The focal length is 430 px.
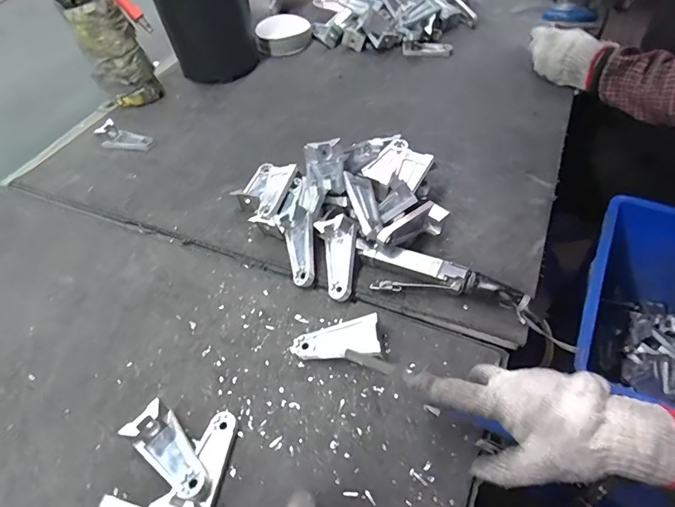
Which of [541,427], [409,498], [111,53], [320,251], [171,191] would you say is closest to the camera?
[541,427]

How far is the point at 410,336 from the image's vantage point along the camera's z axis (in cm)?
47.3

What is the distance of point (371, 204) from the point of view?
21.16 inches

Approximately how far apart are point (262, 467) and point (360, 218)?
282 millimetres

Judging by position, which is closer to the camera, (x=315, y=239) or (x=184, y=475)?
(x=184, y=475)

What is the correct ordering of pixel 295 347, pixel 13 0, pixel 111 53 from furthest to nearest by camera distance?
pixel 13 0, pixel 111 53, pixel 295 347

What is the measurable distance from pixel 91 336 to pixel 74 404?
0.268 feet

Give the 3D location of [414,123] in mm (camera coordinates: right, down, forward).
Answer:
(130, -219, 730)

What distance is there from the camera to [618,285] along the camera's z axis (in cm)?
93.2

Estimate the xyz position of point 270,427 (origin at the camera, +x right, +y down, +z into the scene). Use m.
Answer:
(-0.066, 0.172, 0.428)

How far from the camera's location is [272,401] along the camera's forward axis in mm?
444

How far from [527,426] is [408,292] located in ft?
0.645

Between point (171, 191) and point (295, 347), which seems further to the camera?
point (171, 191)

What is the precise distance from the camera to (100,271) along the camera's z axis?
0.574 metres

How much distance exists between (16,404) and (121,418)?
0.126m

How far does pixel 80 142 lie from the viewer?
0.796 metres

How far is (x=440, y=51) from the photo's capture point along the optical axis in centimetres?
86.9

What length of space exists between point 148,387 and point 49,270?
0.253 m

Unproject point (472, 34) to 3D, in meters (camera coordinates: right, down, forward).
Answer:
(0.286, -0.461, 0.912)

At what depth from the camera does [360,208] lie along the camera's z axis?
516 millimetres

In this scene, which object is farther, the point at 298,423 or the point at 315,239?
the point at 315,239

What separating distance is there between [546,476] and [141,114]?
2.803 feet

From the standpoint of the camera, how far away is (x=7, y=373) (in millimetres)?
489
